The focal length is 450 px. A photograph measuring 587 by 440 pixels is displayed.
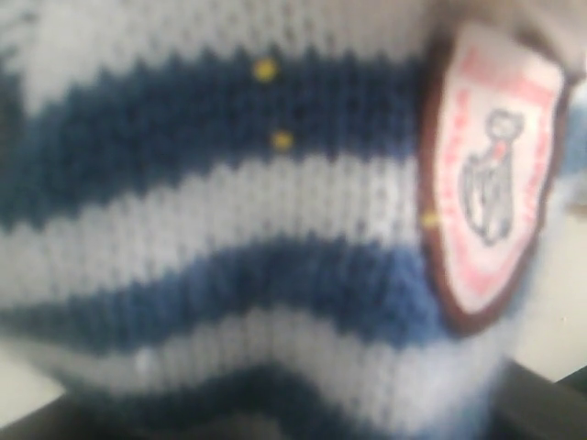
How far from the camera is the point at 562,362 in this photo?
270 millimetres

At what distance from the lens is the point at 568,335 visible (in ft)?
0.866

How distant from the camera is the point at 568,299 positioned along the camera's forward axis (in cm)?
25.4
